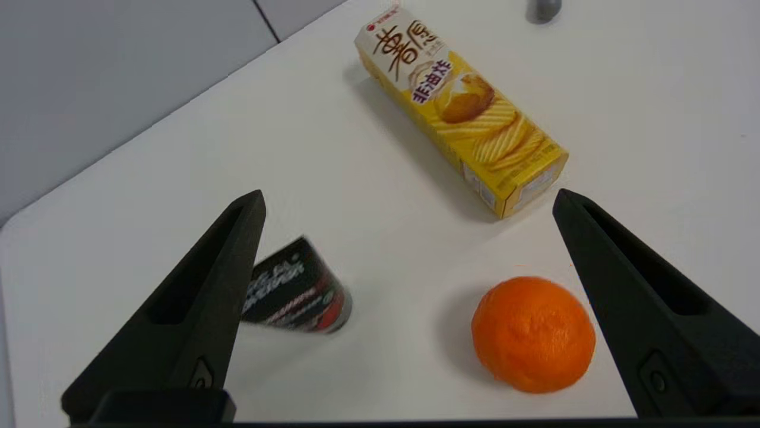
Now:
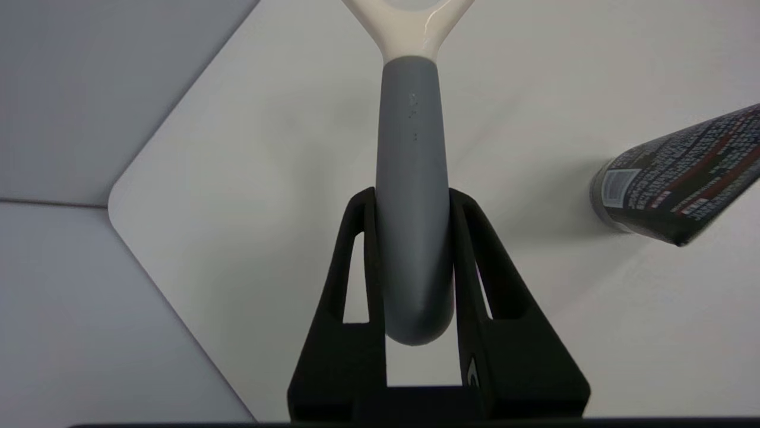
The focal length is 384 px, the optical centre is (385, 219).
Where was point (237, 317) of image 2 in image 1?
[39, 347]
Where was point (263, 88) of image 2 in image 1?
[134, 181]
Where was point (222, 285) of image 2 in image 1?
[41, 318]
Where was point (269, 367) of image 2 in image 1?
[42, 394]
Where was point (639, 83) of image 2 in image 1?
[350, 234]
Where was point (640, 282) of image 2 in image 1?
[310, 377]
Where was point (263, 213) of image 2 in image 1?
[96, 268]
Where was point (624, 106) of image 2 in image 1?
[337, 247]
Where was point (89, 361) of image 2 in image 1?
out of view
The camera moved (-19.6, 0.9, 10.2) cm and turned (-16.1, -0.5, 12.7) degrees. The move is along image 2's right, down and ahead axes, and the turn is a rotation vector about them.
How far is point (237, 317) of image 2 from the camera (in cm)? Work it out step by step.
Same point in image 1: (39, 347)
Lens distortion: small
With the camera's turn undone = (39, 347) rotated by (16.1, 0.5, -12.7) degrees = (92, 300)
Disparity in x = 92 - 237 = -145 px
Pixels from centre = 92 - 385 = -293 px
Depth = (focal length * move right - pixels from centre * move ahead) / disparity = (384 * (-19.6) - (-293) * 10.2) / (-145) = (-7526.4 - (-2988.6)) / (-145) = -4537.8 / (-145) = 31.3 cm
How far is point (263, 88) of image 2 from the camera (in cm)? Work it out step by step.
Same point in image 1: (134, 181)
Lens distortion: small
With the camera's turn undone = (134, 181) rotated by (16.1, 0.5, -12.7) degrees = (112, 128)
Disparity in x = 112 - 263 = -151 px
Pixels from centre = 112 - 385 = -273 px
Depth = (focal length * move right - pixels from centre * move ahead) / disparity = (384 * (-19.6) - (-273) * 10.2) / (-151) = (-7526.4 - (-2784.6)) / (-151) = -4741.8 / (-151) = 31.4 cm
